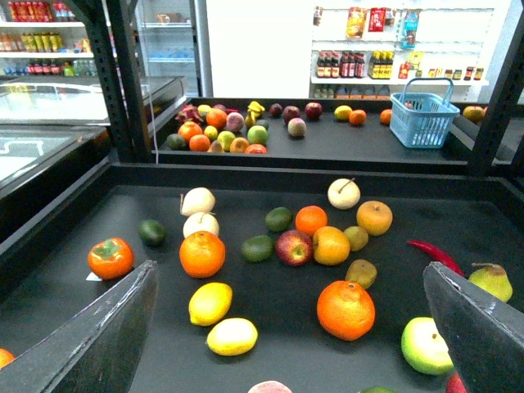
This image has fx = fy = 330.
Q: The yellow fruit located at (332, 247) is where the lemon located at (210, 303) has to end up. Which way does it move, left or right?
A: right
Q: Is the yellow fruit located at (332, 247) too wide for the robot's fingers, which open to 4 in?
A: No
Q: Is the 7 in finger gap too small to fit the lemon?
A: No
